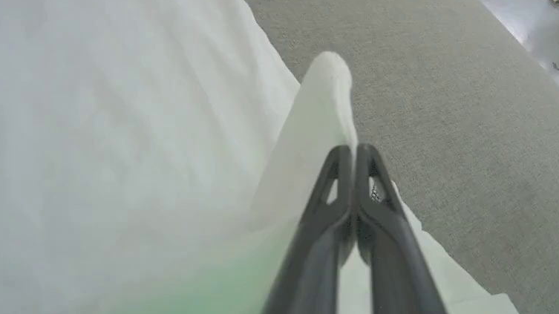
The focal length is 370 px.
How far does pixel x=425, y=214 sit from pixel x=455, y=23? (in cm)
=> I get 30.2 cm.
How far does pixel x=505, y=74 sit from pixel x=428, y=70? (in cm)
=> I get 14.0 cm.
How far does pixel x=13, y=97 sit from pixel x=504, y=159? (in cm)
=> I get 35.8 cm.
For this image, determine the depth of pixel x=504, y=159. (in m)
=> Looks like 0.312 m.
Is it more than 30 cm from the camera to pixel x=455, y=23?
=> Yes
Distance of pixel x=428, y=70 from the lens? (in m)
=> Close to 0.342 m.
